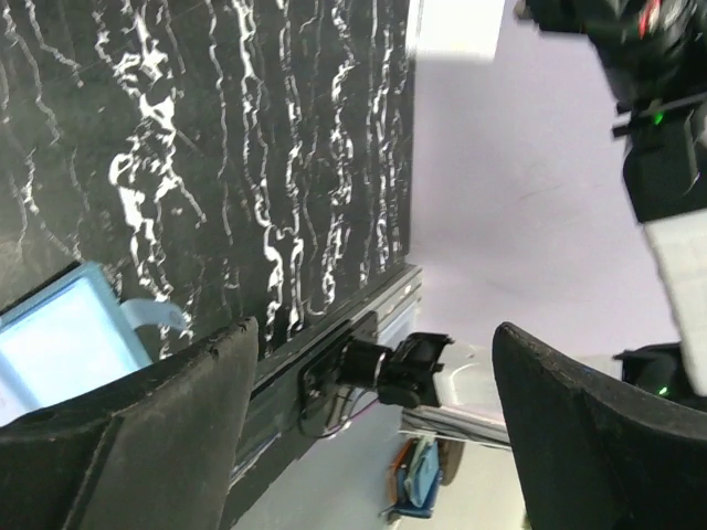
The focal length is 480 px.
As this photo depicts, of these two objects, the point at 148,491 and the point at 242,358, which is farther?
the point at 242,358

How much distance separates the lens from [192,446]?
10.1 centimetres

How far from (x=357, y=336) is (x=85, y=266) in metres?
0.416

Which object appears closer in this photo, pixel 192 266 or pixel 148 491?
pixel 148 491

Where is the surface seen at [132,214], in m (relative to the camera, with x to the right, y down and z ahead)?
(-0.148, -0.034, 0.328)

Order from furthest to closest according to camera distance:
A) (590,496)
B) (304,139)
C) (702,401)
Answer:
(304,139), (702,401), (590,496)

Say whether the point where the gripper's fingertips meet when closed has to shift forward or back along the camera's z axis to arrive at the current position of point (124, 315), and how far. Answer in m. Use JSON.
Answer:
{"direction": "forward", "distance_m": 0.174}

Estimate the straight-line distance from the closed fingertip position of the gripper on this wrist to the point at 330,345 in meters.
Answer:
0.469

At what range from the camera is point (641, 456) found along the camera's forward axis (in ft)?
0.206

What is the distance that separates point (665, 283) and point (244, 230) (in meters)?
0.352

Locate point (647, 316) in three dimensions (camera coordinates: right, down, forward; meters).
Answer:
(0.447, 0.078, 0.695)

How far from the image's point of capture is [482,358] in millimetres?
548

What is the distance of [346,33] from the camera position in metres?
0.537

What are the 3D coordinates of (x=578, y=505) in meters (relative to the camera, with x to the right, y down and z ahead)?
(0.041, 0.044, 0.083)

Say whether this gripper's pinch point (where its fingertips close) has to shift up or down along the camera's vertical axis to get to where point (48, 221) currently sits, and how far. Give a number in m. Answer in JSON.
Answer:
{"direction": "up", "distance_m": 0.044}

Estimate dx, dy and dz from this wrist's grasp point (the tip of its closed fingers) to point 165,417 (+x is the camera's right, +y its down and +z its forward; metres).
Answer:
(-0.041, 0.009, -0.060)

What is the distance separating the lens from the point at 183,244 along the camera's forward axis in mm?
372

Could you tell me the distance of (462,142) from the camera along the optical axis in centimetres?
75.4

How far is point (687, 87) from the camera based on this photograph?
29.7 cm

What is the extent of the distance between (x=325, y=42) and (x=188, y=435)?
1.591 feet

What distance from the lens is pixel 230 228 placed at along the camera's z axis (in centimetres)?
41.7

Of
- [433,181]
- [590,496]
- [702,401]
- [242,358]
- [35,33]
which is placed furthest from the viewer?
[433,181]

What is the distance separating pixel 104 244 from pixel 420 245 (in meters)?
0.604

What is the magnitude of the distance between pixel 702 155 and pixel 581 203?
40.0 centimetres

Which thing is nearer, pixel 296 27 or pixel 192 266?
pixel 192 266

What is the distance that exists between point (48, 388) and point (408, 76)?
0.613 m

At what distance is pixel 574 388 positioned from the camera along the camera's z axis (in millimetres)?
87
